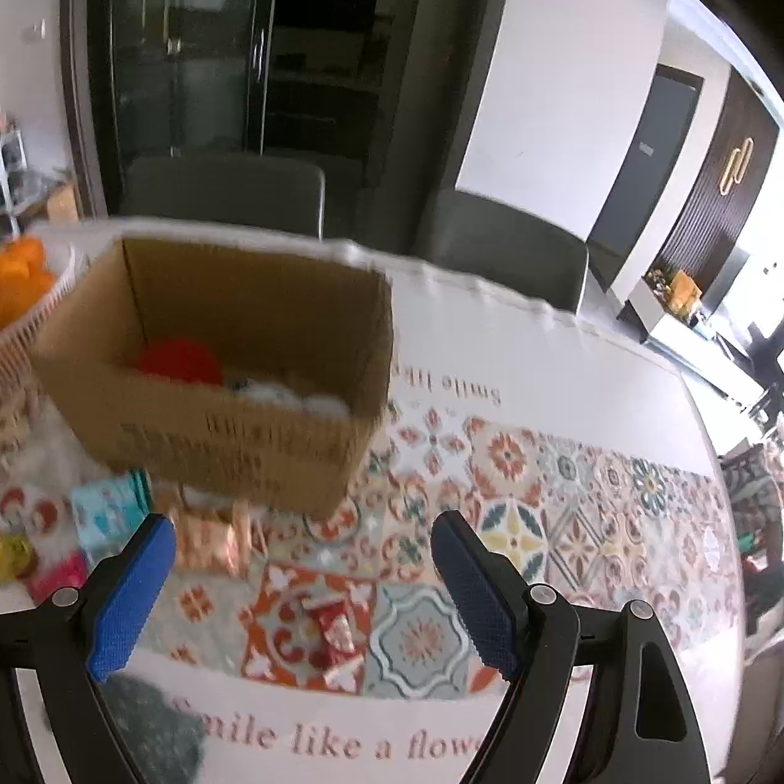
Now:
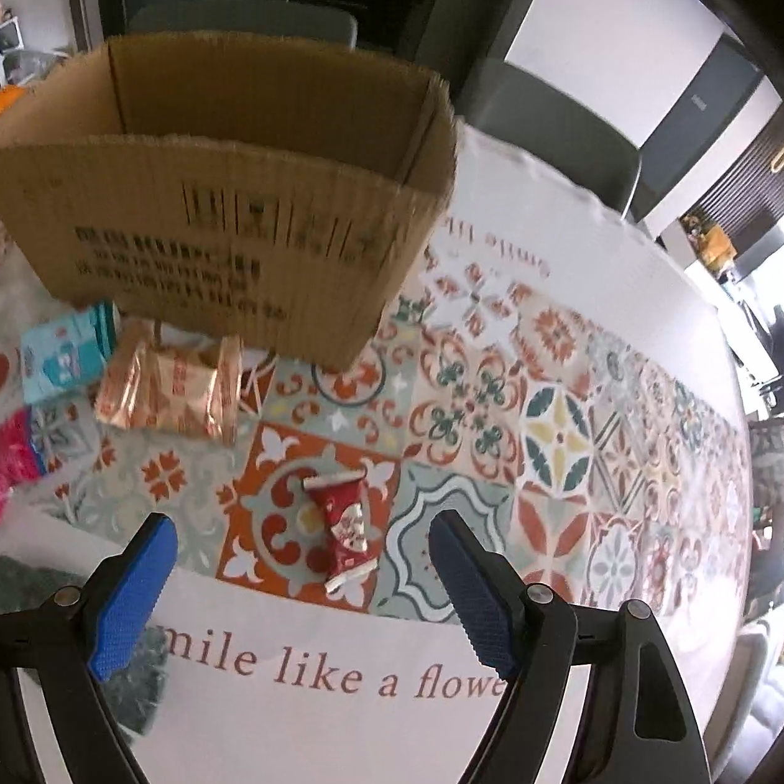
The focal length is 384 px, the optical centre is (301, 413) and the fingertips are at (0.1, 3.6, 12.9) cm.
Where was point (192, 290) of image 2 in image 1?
[211, 470]
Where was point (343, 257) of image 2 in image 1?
[317, 457]
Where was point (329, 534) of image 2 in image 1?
[324, 640]
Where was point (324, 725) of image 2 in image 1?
[334, 783]
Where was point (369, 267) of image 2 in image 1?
[335, 462]
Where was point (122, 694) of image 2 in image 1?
[170, 763]
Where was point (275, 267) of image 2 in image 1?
[272, 462]
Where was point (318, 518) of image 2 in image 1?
[315, 629]
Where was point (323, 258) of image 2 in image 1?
[304, 458]
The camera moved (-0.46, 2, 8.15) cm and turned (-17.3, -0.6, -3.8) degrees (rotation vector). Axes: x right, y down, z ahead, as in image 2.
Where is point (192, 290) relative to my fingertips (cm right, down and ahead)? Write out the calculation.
In image 1: (211, 470)
Lens distortion: too large to triangulate
Depth by eye ≈ 19.3 cm
Right of the camera ≈ -5.9 cm
Down from the camera ≈ -6.6 cm
From the fingertips = (right, down, depth) − fingertips = (-5.9, -6.6, 19.3) − (0.1, 3.6, 12.9) = (-6.0, -10.2, 6.4) cm
Would the fingertips close on that exact spot? no
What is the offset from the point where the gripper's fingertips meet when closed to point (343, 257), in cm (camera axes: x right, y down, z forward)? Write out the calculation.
In image 1: (317, 457)
Lens distortion: too large to triangulate
Depth by eye ≈ 14.2 cm
Right of the camera ≈ 1.6 cm
Down from the camera ≈ -6.2 cm
From the fingertips = (right, down, depth) − fingertips = (1.6, -6.2, 14.2) − (0.1, 3.6, 12.9) = (1.5, -9.8, 1.3) cm
Would the fingertips close on that exact spot? no
